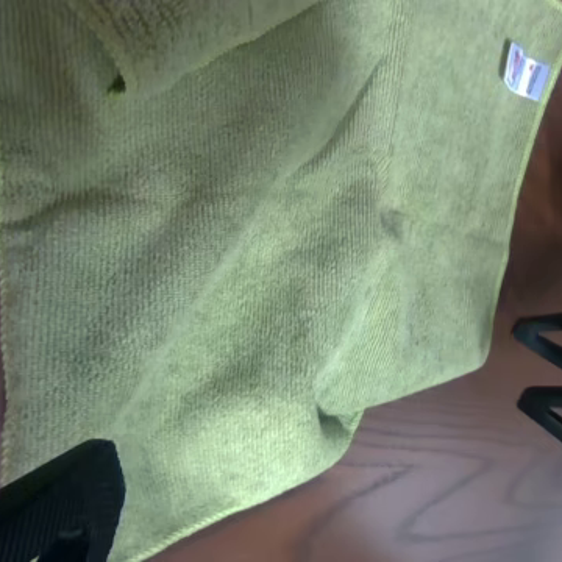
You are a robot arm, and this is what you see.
How far past the fingertips, in the pointing direction, is the white tag near <528, 72>?
A: 596 millimeters
B: 403 millimeters
C: 272 millimeters
C
Sideways and up-down adjustment to point the claw at the white tag near <528, 72>?
A: right 116 millimeters, down 51 millimeters
B: right 116 millimeters, up 51 millimeters
C: left 116 millimeters, up 51 millimeters
D: left 116 millimeters, down 51 millimeters
B
Could you estimate how far the cloth near <253, 180> is from the fingertips of the gripper?
A: 64 millimeters
B: 134 millimeters
B
